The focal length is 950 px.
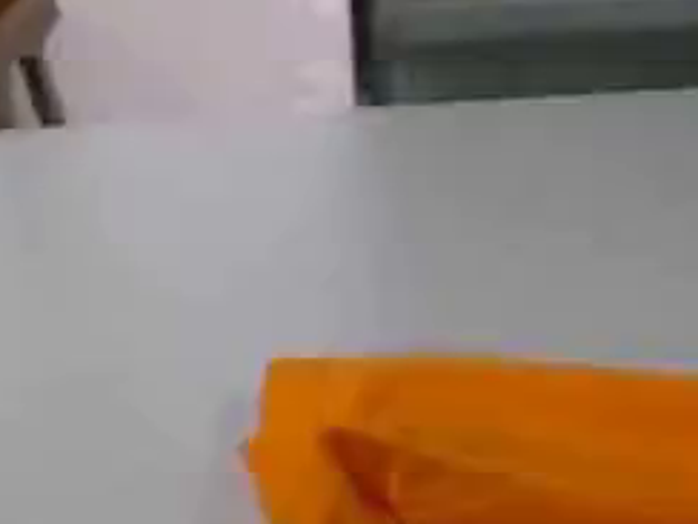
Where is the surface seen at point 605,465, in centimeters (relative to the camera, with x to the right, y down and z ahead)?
(7.0, 5.6, 25.6)

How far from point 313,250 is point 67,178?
17.3 centimetres

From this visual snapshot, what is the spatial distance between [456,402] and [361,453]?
1.56 inches

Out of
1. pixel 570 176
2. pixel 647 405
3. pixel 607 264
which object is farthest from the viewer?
pixel 570 176

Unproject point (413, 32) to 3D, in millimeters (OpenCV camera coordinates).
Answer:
(72, -256, 1112)

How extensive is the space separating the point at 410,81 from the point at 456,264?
113.5 cm

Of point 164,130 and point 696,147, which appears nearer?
point 696,147

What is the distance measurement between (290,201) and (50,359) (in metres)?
0.155

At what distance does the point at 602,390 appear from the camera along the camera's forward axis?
0.280 meters

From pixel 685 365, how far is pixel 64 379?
0.212m

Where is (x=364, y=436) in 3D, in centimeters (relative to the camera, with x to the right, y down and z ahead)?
(0.4, 4.8, 25.7)

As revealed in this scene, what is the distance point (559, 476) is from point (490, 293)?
0.124 meters

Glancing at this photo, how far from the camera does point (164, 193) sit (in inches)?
18.92

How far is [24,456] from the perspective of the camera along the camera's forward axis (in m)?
0.290

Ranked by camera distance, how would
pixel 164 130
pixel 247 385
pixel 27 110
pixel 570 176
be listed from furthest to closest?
pixel 27 110
pixel 164 130
pixel 570 176
pixel 247 385

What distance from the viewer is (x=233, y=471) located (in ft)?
0.909

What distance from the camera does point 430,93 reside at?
1.492 metres

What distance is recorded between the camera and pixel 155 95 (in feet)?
5.836

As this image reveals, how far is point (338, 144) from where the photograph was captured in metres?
0.527

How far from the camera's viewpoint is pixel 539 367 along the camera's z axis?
0.951 ft

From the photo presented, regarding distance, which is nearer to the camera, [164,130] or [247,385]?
[247,385]

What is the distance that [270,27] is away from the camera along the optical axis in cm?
170.9
